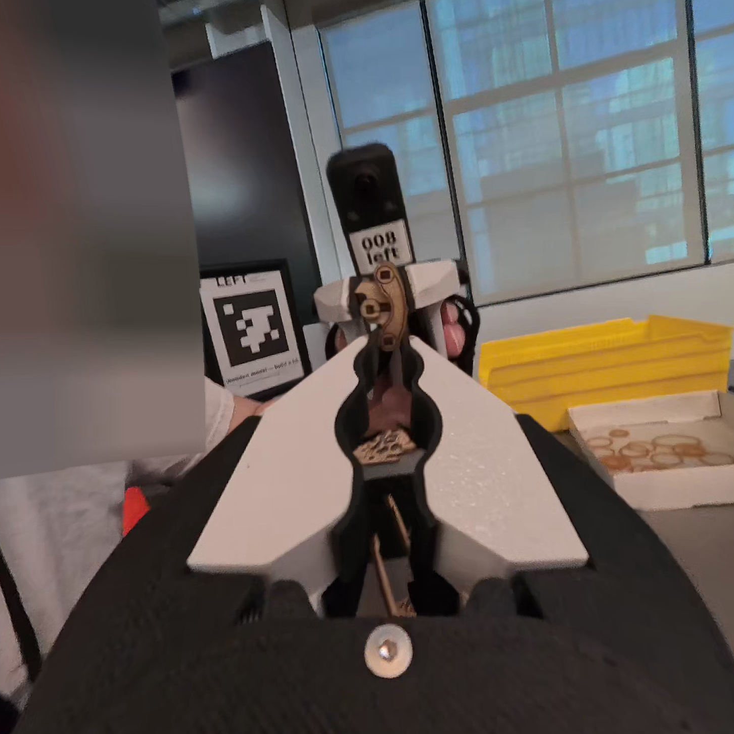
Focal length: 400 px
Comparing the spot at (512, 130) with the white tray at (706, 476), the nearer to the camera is the white tray at (706, 476).
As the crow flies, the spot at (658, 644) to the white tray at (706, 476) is 348 mm.
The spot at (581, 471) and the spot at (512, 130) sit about 3180 mm from each other.
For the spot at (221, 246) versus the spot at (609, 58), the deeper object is the spot at (609, 58).
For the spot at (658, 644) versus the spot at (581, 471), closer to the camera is the spot at (658, 644).
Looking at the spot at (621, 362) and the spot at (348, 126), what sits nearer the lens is the spot at (621, 362).
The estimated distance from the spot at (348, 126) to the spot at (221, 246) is 1843 mm.
